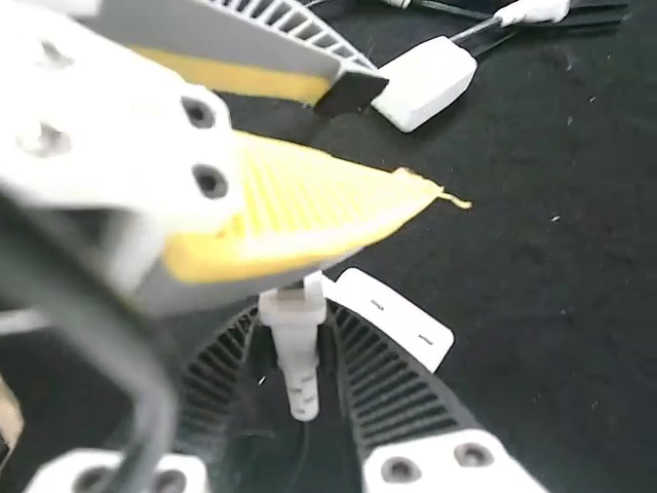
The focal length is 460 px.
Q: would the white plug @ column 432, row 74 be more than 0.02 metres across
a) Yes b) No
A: a) Yes
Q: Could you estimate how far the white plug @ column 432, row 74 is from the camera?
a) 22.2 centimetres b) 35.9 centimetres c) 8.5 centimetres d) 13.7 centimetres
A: a) 22.2 centimetres
